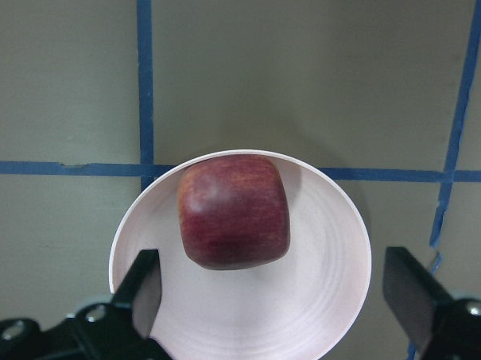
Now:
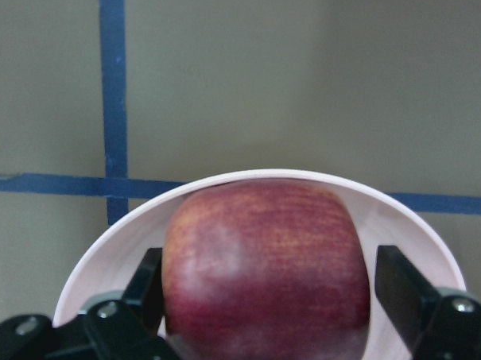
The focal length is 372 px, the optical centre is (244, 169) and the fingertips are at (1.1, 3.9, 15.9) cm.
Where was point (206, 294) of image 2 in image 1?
[201, 207]
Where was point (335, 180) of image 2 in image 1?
[270, 153]
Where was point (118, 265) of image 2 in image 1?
[148, 219]
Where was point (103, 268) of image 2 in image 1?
[139, 219]
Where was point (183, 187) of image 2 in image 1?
[186, 162]
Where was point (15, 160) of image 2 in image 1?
[86, 155]
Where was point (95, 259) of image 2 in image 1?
[136, 211]
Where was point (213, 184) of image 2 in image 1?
[202, 160]
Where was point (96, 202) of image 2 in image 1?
[134, 180]
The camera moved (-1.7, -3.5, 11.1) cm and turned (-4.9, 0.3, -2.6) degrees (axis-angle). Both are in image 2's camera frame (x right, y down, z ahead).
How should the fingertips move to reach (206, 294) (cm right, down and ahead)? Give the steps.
Match in image 1: (201, 207)
Lens distortion: small
Without the rotation = (201, 207) rotated by (4.9, -0.3, 2.6) degrees = (198, 173)
Disparity in y = 173 − 294 = -121 px
Pixels from centre = 173 − 169 = 4 px
Depth = (focal length × move down − pixels from centre × move ahead) ÷ disparity = (372 × (-3.5) − 4 × 11.1) ÷ (-121) = (-1302 − 44.4) ÷ (-121) = -1346.4 ÷ (-121) = 11.1 cm
Right of the camera = (x − centre x) × depth ÷ focal length = (206 − 244) × 11.1 ÷ 372 = -1.1 cm
Down from the camera = (y − centre y) × depth ÷ focal length = (294 − 169) × 11.1 ÷ 372 = 3.7 cm
From the fingertips = (right, down, depth) − fingertips = (-1.1, 3.7, 11.1) − (1.1, 3.9, 15.9) = (-2.2, -0.2, -4.8) cm
Between the fingers? maybe
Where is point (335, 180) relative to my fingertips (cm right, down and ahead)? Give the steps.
Match in image 1: (270, 153)
Lens distortion: small
Without the rotation = (270, 153) rotated by (4.9, -0.3, 2.6) degrees = (270, 122)
Disparity in x = 270 − 335 = -65 px
Pixels from centre = 270 − 244 = 26 px
Depth = (focal length × move right − pixels from centre × move ahead) ÷ disparity = (372 × (-1.7) − 26 × 11.1) ÷ (-65) = (-632.4 − 288.6) ÷ (-65) = -921 ÷ (-65) = 14.2 cm
Right of the camera = (x − centre x) × depth ÷ focal length = (335 − 244) × 14.2 ÷ 372 = 3.5 cm
Down from the camera = (y − centre y) × depth ÷ focal length = (180 − 169) × 14.2 ÷ 372 = 0.4 cm
From the fingertips = (right, down, depth) − fingertips = (3.5, 0.4, 14.2) − (1.1, 3.9, 15.9) = (2.4, -3.5, -1.7) cm
Between the fingers? no
